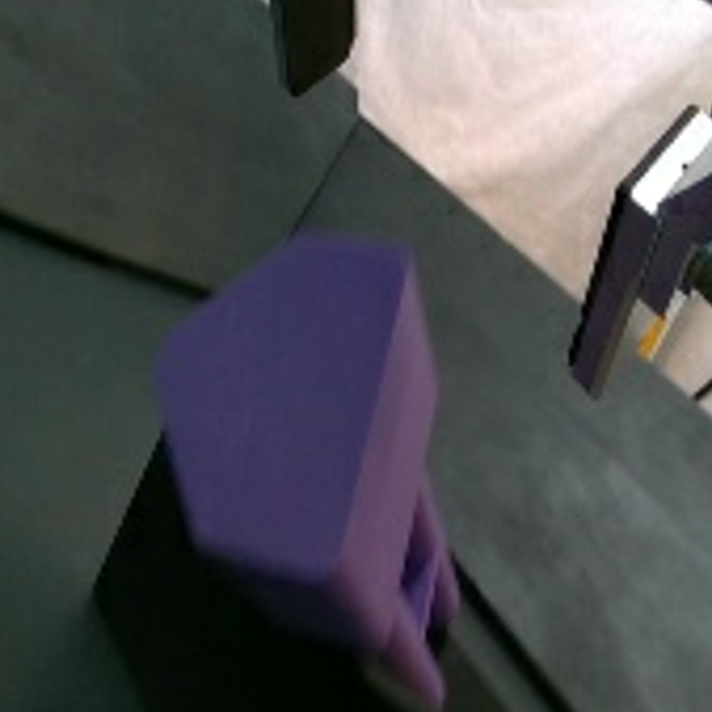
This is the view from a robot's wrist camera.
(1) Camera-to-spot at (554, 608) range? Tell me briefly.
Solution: 0.372 meters, roughly.
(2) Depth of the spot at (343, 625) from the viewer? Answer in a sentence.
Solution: It's about 0.135 meters away.
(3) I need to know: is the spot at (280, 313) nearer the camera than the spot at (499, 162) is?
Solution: yes
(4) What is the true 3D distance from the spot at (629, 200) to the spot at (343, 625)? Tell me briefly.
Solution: Roughly 0.082 meters.
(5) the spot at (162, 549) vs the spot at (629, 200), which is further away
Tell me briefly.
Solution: The spot at (162, 549), by depth.
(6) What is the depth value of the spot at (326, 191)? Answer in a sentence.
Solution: That's 0.587 meters.
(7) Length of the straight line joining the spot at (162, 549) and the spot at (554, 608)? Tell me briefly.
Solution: Best guess: 0.248 meters.
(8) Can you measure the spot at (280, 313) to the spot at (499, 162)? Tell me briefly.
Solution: About 0.553 meters apart.
